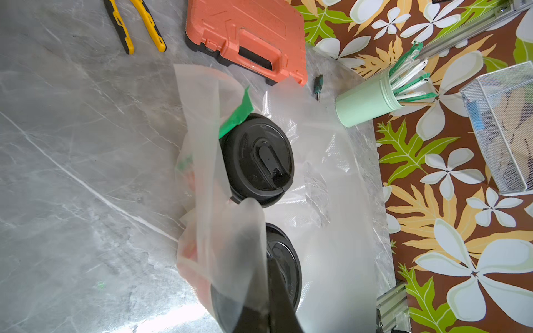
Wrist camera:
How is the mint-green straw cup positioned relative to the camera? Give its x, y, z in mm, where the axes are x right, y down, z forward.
286, -164, 513
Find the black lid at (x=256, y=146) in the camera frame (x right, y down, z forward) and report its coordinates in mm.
-8, -16, 171
